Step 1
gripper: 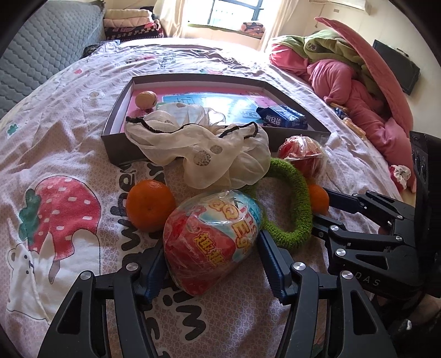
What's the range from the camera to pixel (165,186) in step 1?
roughly 11.8 centimeters

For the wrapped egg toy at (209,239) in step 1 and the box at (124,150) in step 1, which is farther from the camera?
the box

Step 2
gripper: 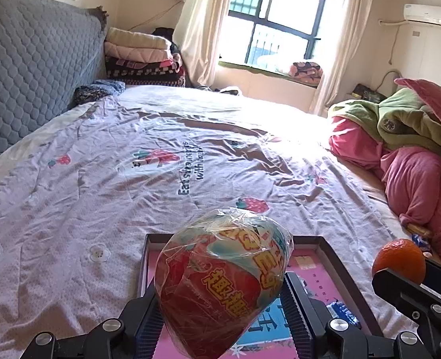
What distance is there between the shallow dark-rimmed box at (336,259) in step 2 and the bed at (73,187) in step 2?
roughly 51.1 centimeters

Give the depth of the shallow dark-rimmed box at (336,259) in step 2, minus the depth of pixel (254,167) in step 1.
24.1 centimeters

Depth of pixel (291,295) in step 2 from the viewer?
roughly 9.3 centimeters

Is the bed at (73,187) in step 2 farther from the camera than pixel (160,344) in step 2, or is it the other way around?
the bed at (73,187) in step 2

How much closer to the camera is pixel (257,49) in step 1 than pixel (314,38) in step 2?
87.0 centimeters

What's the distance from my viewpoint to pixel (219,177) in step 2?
roughly 58.1 centimeters

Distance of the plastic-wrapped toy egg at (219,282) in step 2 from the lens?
roughly 8.0 centimeters

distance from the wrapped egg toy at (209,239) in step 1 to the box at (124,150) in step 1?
roughly 12.1 centimeters

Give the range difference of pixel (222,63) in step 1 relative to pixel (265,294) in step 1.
roughly 38.6 centimeters

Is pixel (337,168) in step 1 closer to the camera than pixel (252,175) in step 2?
yes

